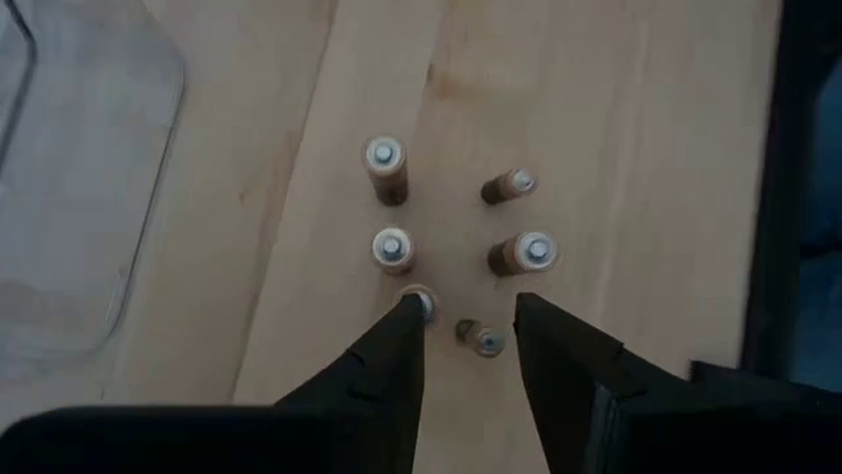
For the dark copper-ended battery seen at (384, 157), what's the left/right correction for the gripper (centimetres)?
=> Left 2.2 centimetres.
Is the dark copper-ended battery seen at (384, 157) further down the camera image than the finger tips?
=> No.
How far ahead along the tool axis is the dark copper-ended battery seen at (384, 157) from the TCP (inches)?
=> Approx. 1.3 inches.
